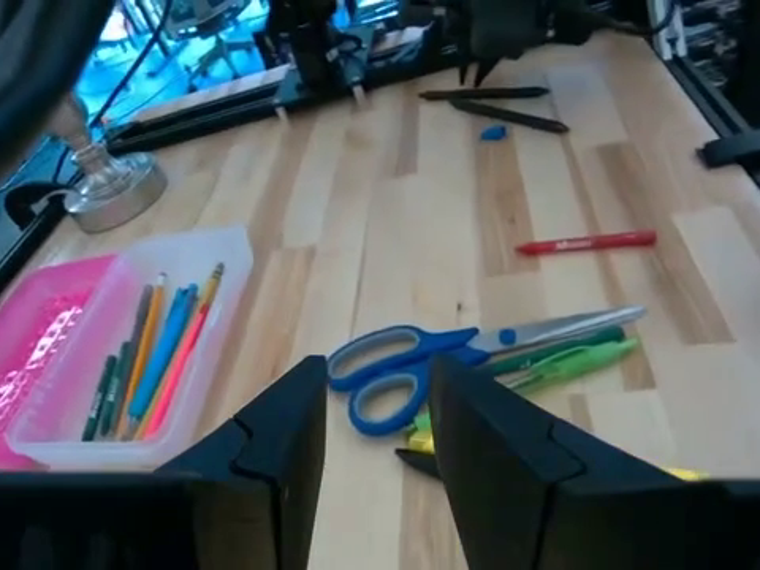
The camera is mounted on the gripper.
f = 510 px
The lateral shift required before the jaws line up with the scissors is 29 millimetres to the right.
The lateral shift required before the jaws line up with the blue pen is 137 millimetres to the left.
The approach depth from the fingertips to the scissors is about 184 millimetres.
